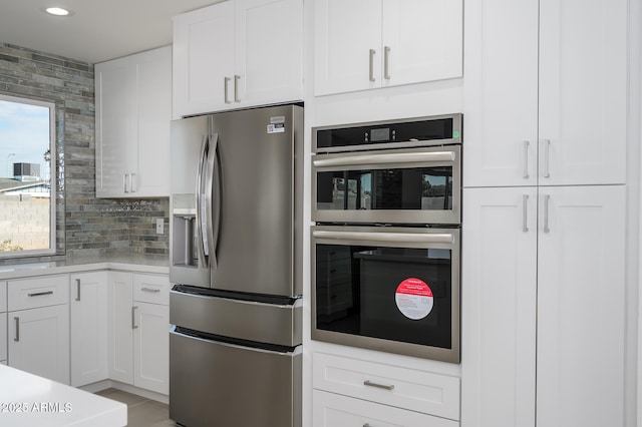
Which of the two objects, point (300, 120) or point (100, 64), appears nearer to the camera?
point (300, 120)

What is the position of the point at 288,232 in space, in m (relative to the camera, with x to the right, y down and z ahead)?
(-0.16, 0.09, 2.56)

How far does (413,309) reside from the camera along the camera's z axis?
7.27ft

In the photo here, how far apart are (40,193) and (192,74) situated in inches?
69.7

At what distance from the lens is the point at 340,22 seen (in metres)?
2.44

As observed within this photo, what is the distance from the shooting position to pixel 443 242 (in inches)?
83.7

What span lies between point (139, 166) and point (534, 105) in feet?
9.42

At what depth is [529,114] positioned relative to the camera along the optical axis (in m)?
1.99

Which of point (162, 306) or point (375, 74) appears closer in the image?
point (375, 74)

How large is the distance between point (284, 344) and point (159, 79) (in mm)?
2208

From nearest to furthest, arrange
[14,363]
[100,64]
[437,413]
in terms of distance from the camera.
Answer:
[437,413] < [14,363] < [100,64]

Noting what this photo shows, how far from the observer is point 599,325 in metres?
1.86

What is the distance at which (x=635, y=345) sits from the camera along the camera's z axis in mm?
1800

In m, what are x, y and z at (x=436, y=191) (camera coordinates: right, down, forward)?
(0.48, -0.09, 2.17)

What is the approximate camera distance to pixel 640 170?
179 cm

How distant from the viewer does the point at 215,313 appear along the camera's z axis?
2846mm

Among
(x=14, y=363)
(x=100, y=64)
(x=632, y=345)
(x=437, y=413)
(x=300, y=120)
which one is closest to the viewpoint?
(x=632, y=345)

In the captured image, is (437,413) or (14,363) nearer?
(437,413)

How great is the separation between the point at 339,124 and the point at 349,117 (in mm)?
59

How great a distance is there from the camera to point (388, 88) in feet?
7.59

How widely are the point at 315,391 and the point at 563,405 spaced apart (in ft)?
3.63

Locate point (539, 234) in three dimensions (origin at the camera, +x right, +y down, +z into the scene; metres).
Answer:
(0.82, 0.08, 1.97)

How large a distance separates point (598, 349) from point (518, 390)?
33cm
